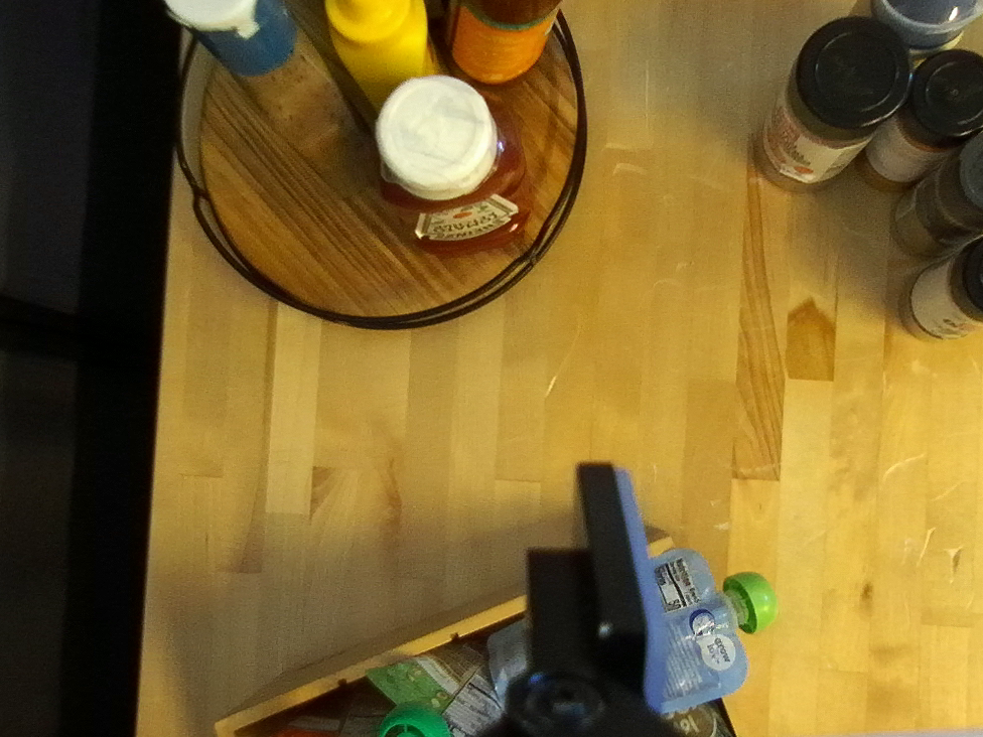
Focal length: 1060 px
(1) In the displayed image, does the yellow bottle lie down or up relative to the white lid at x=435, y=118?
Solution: Up.
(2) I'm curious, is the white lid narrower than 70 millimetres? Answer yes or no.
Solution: Yes.
